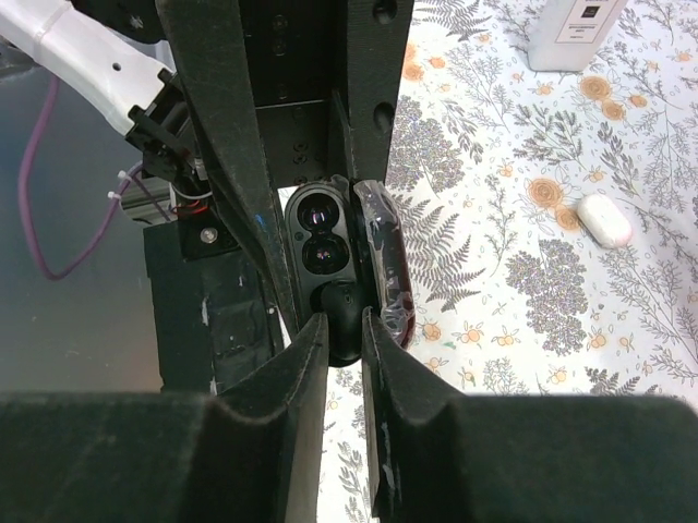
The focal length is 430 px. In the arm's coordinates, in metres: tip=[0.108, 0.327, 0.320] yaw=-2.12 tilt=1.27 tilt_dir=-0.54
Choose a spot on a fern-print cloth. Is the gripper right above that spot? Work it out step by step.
Fern-print cloth: pixel (534, 311)
Where the gripper would land: (345, 321)
Gap right in the picture ≈ 0.191 m
Gap up in the picture ≈ 0.094 m
Picture right, in the arm's axes = (cos(yaw), sin(yaw)) = (cos(-2.12), sin(-2.12)) = (-0.522, -0.853)
Picture up, in the arm's axes = (-sin(yaw), cos(yaw)) = (0.853, -0.522)
Move = gap right * picture right + gap up * picture up = 0.191 * (-0.522, -0.853) + 0.094 * (0.853, -0.522) = (-0.020, -0.212) m
Goal = tip + move = (0.108, 0.327) + (-0.020, -0.212) = (0.088, 0.115) m
Length of the move = sqrt((-0.020)^2 + (-0.212)^2) = 0.213 m
Lined up (within 0.02 m)? 0.213 >= 0.02, so no
